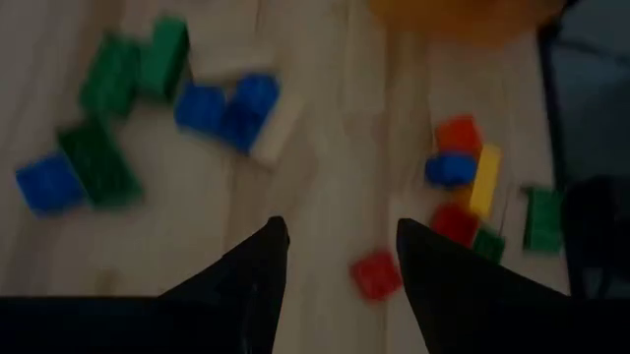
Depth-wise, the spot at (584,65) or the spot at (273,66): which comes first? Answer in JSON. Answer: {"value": "spot at (273,66)"}
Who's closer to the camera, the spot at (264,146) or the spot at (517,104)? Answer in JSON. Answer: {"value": "spot at (264,146)"}
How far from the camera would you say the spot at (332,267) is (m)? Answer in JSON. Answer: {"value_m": 0.264}
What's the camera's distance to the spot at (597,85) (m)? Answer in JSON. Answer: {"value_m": 0.396}
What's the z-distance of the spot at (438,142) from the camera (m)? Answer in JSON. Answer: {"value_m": 0.313}
